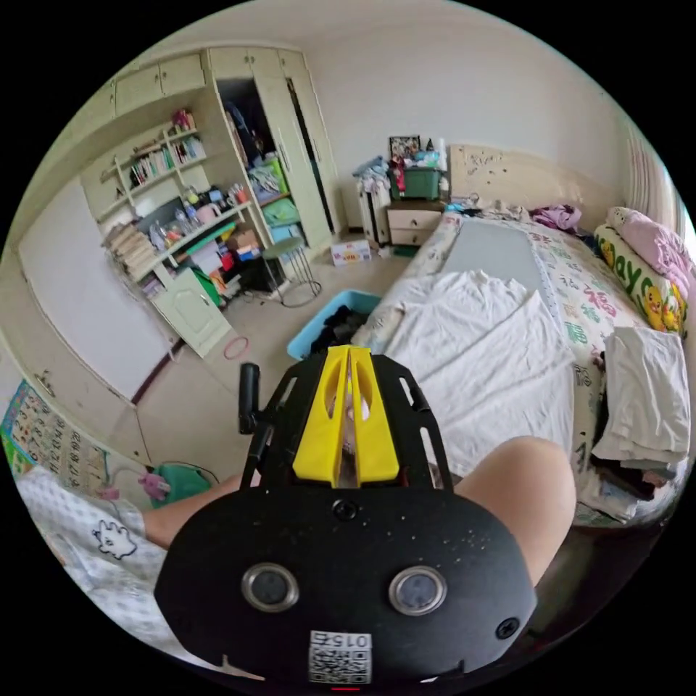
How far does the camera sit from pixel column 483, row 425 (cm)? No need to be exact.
That's 40 centimeters.
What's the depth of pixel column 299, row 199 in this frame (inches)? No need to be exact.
I'd say 77 inches.
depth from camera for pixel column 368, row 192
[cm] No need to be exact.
Around 180 centimeters.
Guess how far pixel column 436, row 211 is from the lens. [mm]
The camera is 1561 millimeters from pixel column 436, row 211.
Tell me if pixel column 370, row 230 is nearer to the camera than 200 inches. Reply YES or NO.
YES
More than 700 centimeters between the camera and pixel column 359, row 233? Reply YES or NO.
NO
